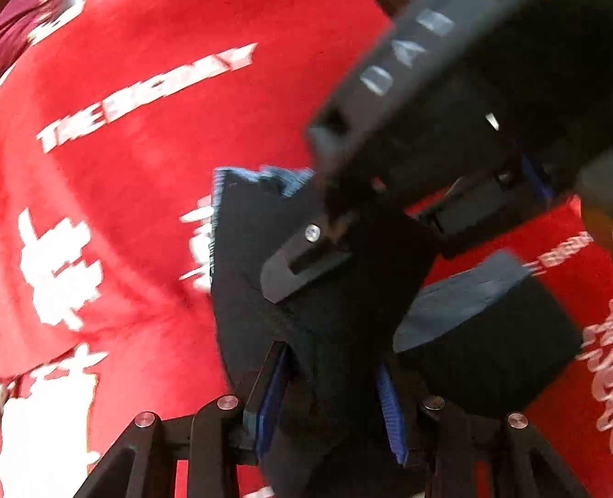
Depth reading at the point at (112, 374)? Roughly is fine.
~0.36 meters.
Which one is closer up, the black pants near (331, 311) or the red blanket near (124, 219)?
The black pants.
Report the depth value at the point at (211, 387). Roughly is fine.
~0.33 meters.
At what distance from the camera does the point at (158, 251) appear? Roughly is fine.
~0.34 meters.
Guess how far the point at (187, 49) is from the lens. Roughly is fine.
~0.26 meters.
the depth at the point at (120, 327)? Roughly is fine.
~0.36 meters.
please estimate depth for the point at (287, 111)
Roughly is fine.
~0.30 meters.
